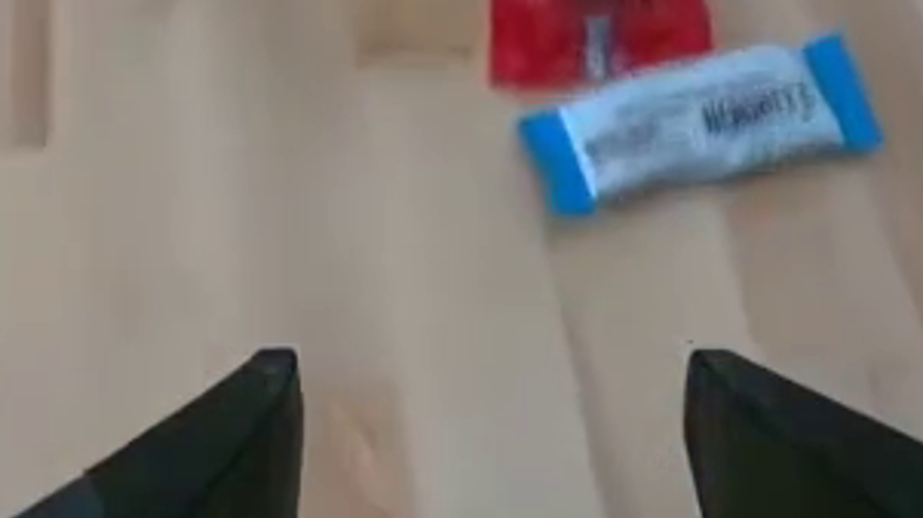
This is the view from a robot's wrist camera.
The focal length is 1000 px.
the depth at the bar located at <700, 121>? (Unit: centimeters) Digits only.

26

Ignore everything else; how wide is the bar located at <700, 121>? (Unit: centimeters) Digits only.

3

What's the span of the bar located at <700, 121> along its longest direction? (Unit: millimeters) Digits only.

94

